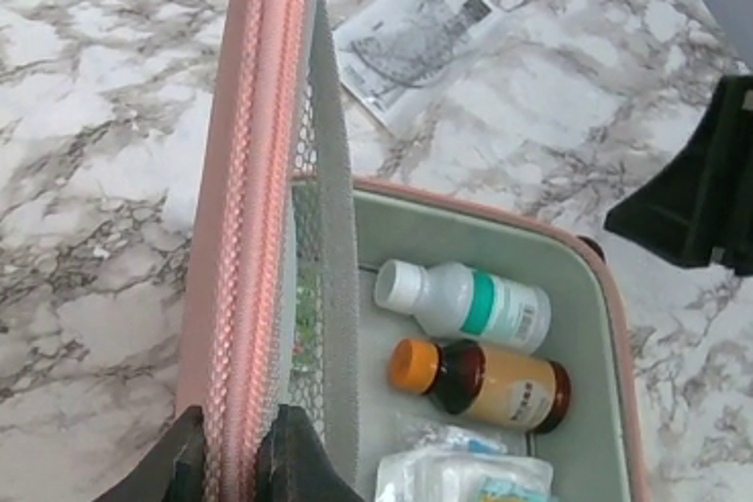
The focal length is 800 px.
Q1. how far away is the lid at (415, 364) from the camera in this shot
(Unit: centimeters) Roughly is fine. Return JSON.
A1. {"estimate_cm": 44}

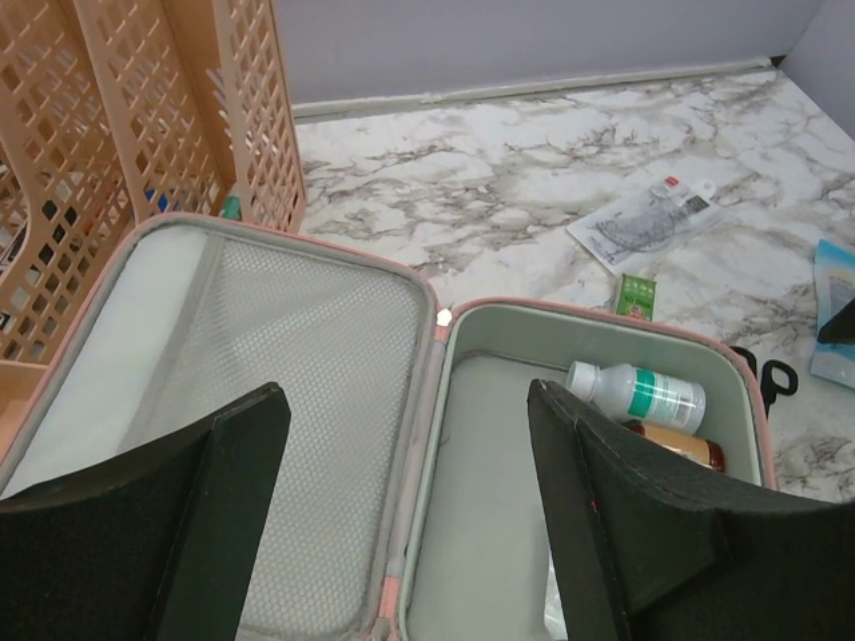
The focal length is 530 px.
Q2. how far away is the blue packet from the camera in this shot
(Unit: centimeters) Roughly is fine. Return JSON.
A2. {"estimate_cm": 47}

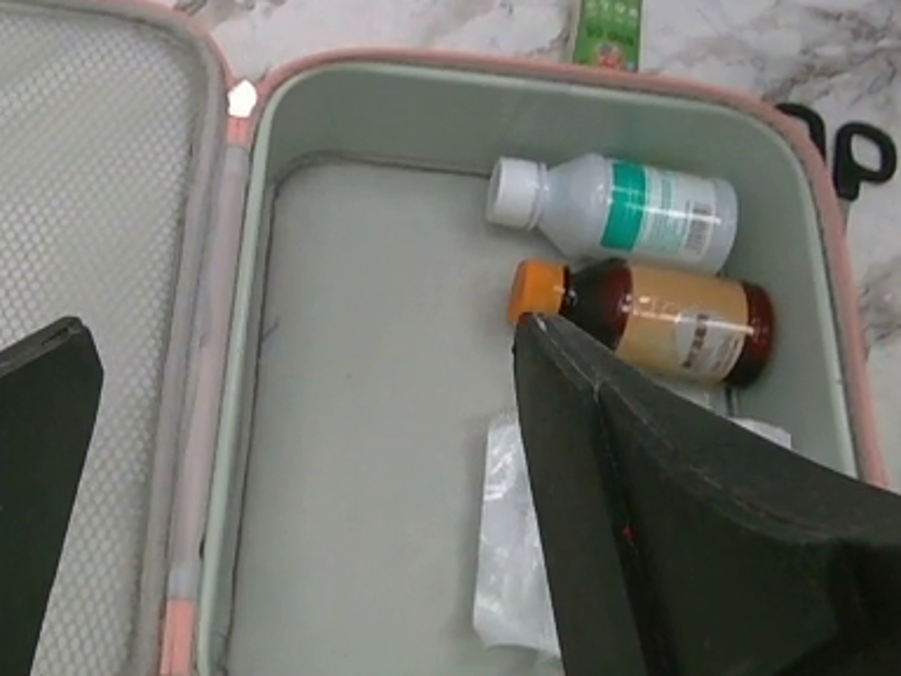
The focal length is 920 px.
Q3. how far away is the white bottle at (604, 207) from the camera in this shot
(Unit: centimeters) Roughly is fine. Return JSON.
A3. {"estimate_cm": 38}

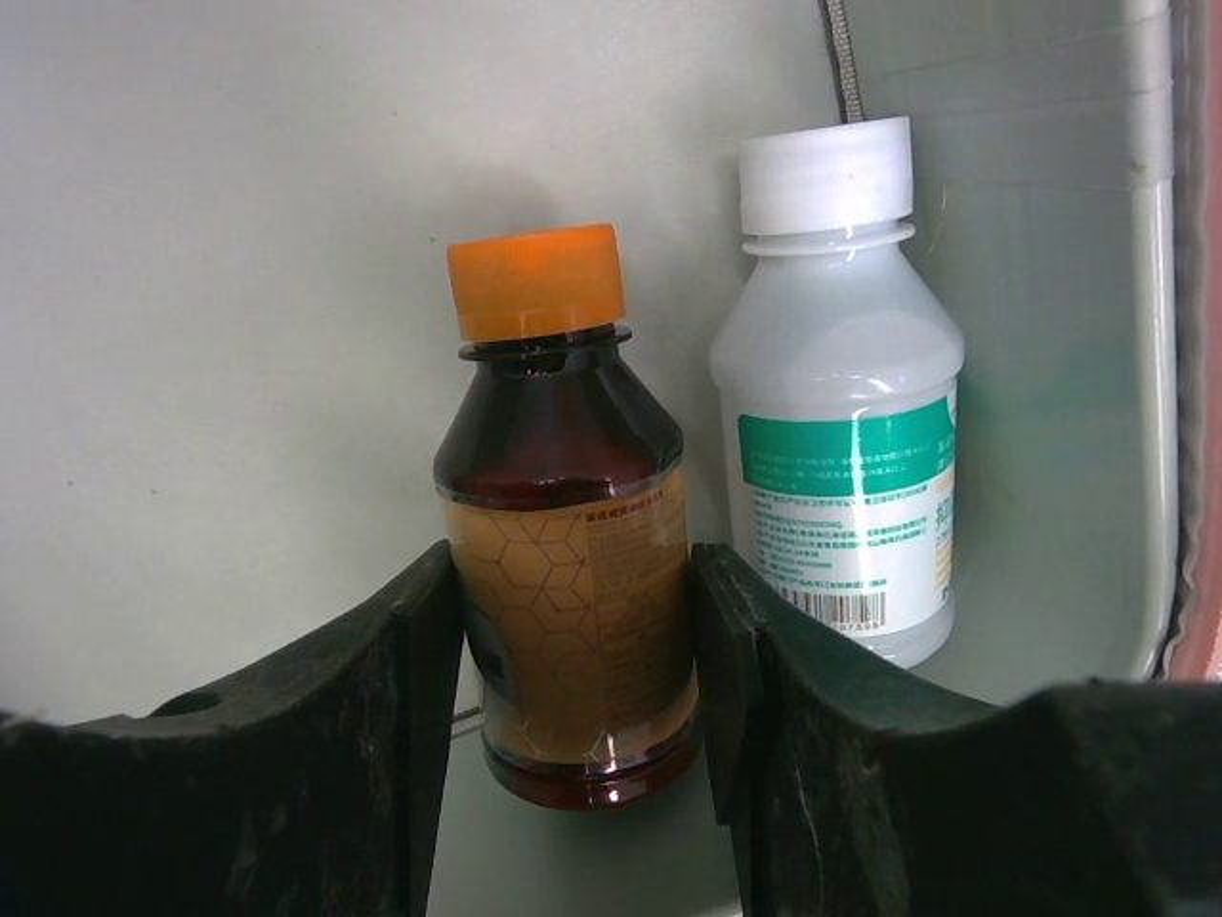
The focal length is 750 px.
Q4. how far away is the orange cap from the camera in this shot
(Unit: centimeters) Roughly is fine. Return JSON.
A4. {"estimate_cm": 11}

